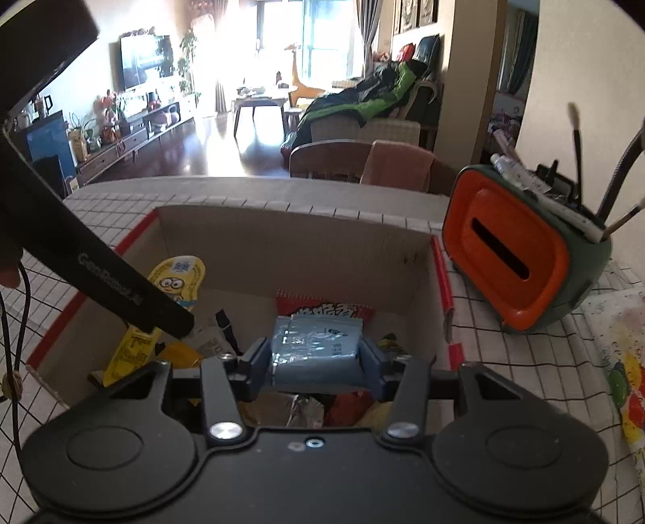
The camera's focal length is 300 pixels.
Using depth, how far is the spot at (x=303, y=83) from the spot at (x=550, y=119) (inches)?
Roughly 159.8 inches
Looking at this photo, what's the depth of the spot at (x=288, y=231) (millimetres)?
Roughly 272 millimetres
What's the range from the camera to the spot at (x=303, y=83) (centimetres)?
Roughly 380.3 centimetres
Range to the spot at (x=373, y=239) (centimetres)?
Roughly 26.0 centimetres
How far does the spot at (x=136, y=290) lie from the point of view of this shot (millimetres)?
Roughly 96 millimetres
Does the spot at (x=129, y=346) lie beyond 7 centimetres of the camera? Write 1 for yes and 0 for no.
1
